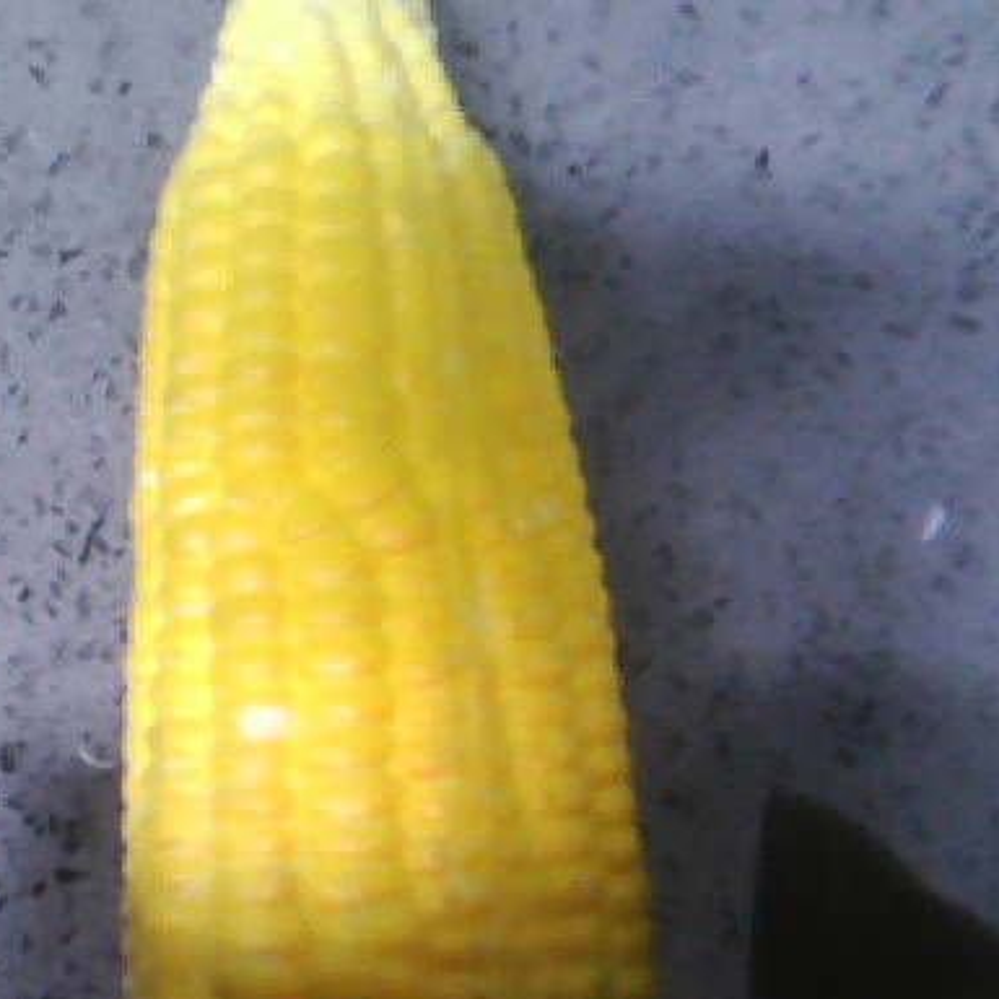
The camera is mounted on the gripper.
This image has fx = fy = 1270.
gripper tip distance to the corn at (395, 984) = 19 millimeters
